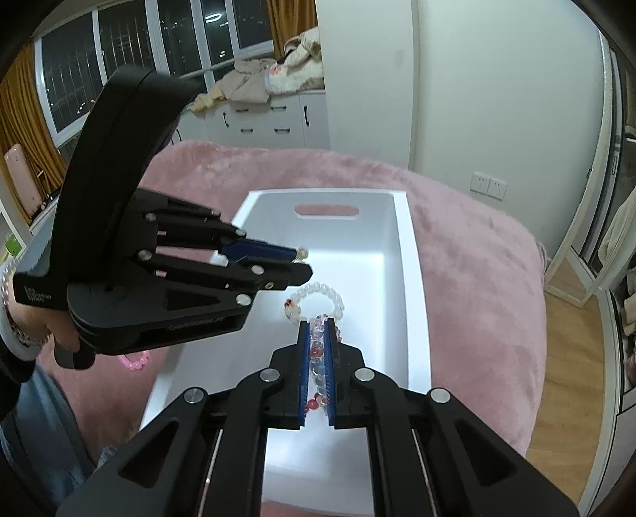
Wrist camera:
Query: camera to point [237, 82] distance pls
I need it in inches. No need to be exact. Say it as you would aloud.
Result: Fifty-one inches.
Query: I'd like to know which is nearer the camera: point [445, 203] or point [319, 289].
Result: Point [319, 289].
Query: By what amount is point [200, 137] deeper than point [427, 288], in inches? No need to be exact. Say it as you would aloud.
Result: Sixty inches.
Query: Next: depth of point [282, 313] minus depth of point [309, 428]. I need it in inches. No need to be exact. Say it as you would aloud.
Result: Three inches.
